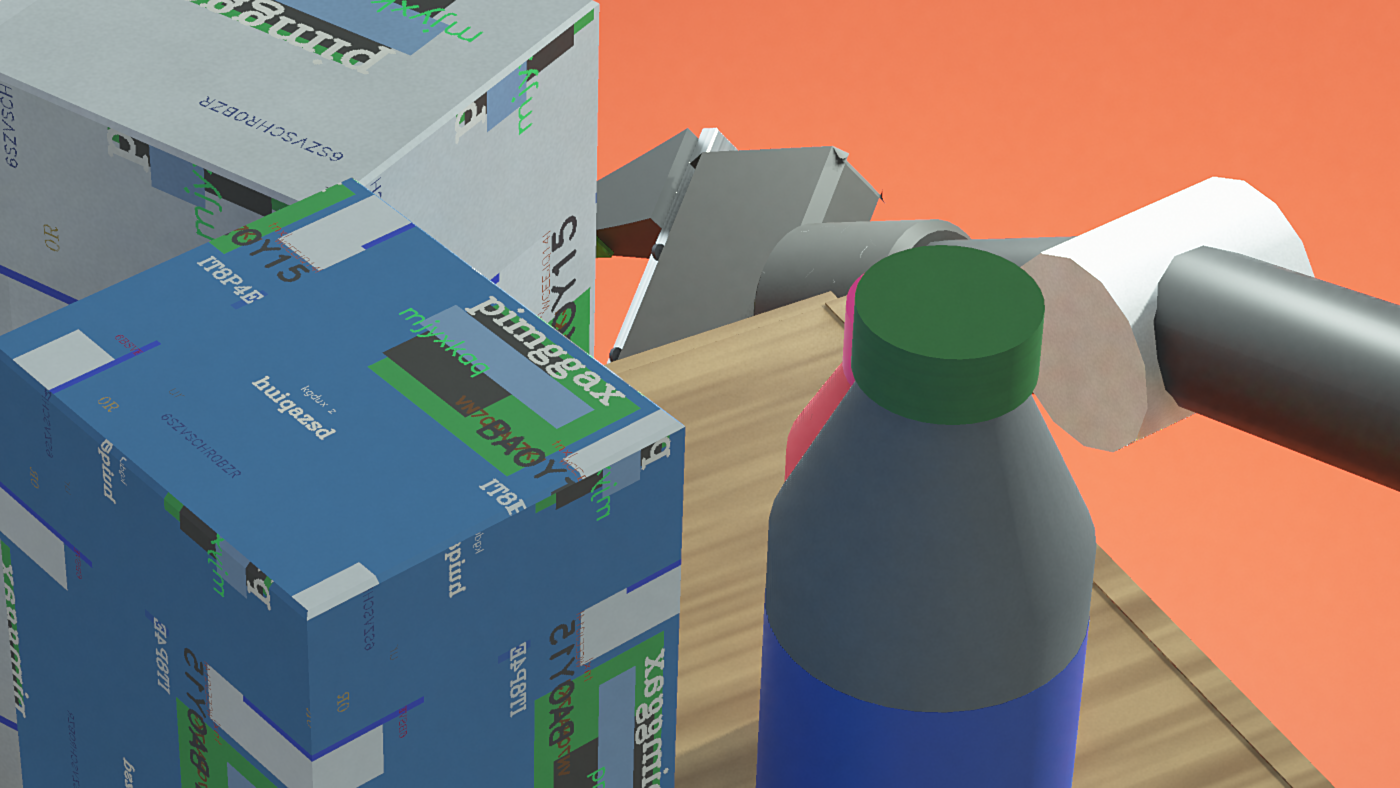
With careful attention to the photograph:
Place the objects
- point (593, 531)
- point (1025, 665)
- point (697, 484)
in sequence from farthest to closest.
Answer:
point (697, 484), point (1025, 665), point (593, 531)

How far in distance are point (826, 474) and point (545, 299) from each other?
0.056 metres

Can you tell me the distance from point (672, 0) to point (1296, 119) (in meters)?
0.224

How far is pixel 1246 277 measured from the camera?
1082 mm

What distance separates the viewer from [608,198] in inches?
50.22

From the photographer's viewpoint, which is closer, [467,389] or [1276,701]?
[467,389]

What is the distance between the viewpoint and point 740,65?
1551mm

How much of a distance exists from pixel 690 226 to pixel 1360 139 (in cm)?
36.8

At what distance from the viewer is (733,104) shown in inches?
60.32

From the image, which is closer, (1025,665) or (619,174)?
(1025,665)

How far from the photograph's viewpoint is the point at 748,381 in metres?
0.940

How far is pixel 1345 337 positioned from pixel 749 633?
0.219m

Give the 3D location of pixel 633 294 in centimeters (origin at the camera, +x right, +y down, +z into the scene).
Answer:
(-2.1, -3.2, 144.5)

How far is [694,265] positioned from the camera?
1.230 metres

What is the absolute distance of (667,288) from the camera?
1231 mm

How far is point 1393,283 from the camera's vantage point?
57.51 inches

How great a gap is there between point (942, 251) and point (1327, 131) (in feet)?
2.741

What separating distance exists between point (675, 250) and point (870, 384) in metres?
0.536

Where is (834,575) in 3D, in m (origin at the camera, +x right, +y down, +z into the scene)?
(0.022, 0.029, 0.716)

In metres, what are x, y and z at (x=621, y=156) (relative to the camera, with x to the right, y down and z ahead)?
(-0.026, -0.080, 1.506)

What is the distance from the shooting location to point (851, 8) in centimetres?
158.1

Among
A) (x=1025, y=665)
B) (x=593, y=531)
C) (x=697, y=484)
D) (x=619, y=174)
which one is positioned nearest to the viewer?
(x=593, y=531)

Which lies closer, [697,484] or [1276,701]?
[697,484]
